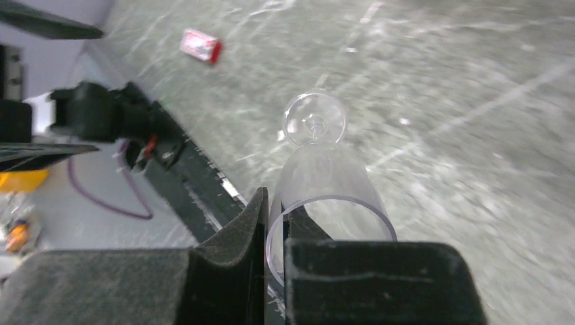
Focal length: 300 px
[INFO] depth at the spot at pixel [531, 103] (centimeters): 28.0
[INFO] farther one between the spot at pixel [74, 22] and the spot at pixel [451, 35]: spot at pixel [451, 35]
[INFO] the spot at pixel [517, 198] camera range (centimeters): 28.4
[INFO] the spot at pixel [38, 19] or the spot at pixel [18, 48] farther away: spot at pixel [18, 48]
[INFO] viewer distance to the spot at pixel [475, 224] (centimeters): 30.0
